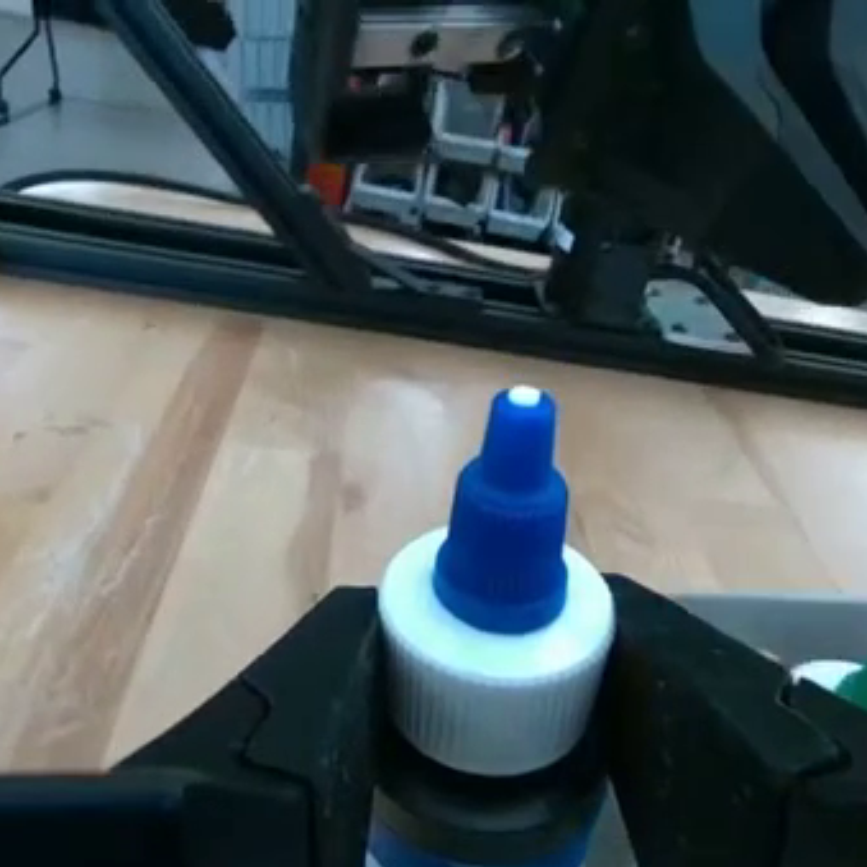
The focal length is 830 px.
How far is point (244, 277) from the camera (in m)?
0.42
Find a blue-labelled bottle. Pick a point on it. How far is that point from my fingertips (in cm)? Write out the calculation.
Where the fingertips would meet: pixel (484, 603), depth: about 10.9 cm
Blue-labelled bottle: pixel (494, 597), depth: about 8.7 cm
Forward = object depth - fingertip depth = 8.7 - 10.9 = -2.2 cm
Right of the fingertips: about -0.1 cm
Down from the fingertips: about -0.4 cm
Straight-line distance = sqrt(forward^2 + right^2 + down^2) = sqrt((-2.2)^2 + (-0.1)^2 + (-0.4)^2) = 2.2 cm
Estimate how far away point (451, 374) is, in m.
0.41
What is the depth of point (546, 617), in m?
0.09
